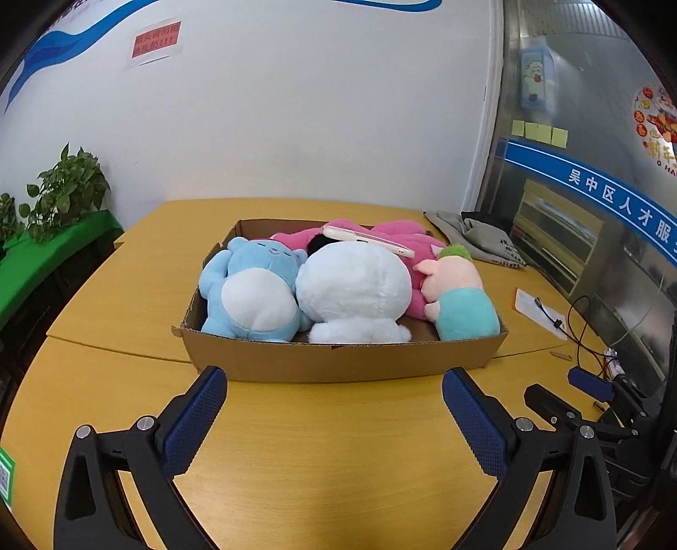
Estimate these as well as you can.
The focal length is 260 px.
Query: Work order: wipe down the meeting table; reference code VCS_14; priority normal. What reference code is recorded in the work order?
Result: The recorded reference code is VCS_14.
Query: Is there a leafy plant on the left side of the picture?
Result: Yes, there is.
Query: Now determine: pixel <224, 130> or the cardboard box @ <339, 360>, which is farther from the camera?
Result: pixel <224, 130>
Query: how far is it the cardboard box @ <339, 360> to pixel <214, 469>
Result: 189 mm
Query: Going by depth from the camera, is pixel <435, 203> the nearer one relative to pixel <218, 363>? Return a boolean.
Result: false
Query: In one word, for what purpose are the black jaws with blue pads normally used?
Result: Gripping
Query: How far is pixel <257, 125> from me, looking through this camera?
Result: 773 mm
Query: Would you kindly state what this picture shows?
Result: The picture shows several plush toys in an open cardboard box on a yellowish table, with black robotic gripper jaws in the foreground.
